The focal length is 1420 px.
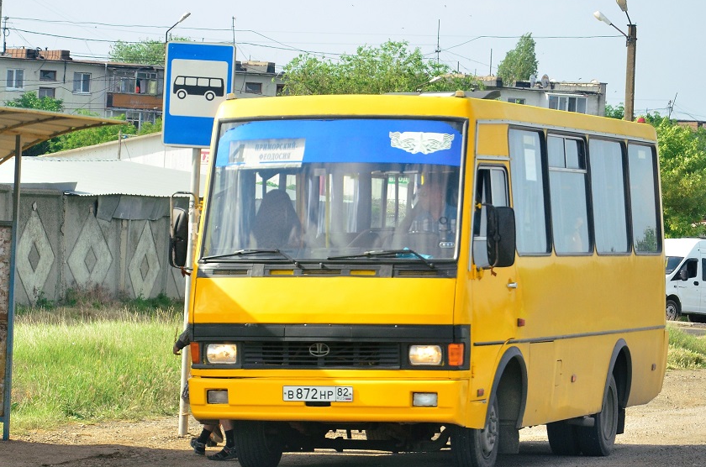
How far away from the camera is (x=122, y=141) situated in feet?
192

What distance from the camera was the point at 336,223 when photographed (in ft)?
34.4

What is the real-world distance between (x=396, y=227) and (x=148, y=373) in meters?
6.99

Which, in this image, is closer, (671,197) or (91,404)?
(91,404)

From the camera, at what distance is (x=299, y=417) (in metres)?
10.2

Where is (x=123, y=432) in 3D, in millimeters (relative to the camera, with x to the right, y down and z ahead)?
(-2255, 1966, 13924)

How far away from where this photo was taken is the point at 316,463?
12.2 meters

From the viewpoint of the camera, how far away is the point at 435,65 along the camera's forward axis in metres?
58.0

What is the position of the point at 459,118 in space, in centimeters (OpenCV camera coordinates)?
(80, -87, 1072)

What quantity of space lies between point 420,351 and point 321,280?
0.87 metres

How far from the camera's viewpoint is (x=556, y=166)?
12399 mm

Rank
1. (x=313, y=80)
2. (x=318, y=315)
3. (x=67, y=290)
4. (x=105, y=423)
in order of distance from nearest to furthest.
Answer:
(x=318, y=315) < (x=105, y=423) < (x=67, y=290) < (x=313, y=80)

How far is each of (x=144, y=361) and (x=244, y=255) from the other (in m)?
7.14

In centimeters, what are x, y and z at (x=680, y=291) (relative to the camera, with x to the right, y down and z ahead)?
(983, 173, 4291)

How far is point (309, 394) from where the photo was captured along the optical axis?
1018 cm

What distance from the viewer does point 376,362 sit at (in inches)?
401

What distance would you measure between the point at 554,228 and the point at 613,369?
2185 millimetres

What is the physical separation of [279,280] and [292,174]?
0.88 meters

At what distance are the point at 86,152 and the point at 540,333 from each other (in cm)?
5062

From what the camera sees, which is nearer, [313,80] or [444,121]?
[444,121]

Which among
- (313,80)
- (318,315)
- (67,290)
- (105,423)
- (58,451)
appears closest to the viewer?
(318,315)

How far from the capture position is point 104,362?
1704 centimetres

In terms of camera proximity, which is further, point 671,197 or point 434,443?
point 671,197
